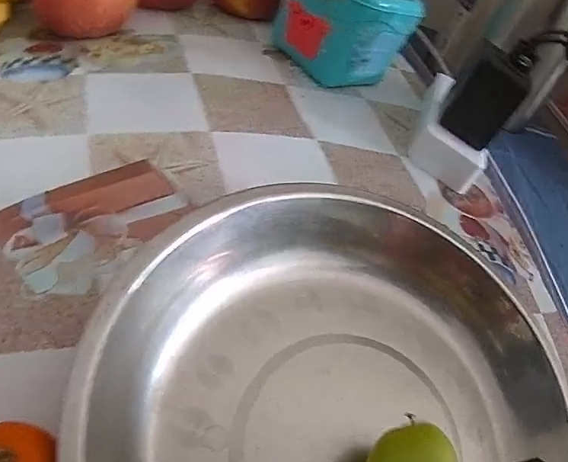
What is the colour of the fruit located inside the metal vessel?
Green

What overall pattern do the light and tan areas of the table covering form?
A checkered pattern

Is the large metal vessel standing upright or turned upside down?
The metal vessel is standing upright.

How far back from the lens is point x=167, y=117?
The depth of point x=167, y=117 is 258 mm.

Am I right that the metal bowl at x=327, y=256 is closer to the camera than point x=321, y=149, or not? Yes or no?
Yes.

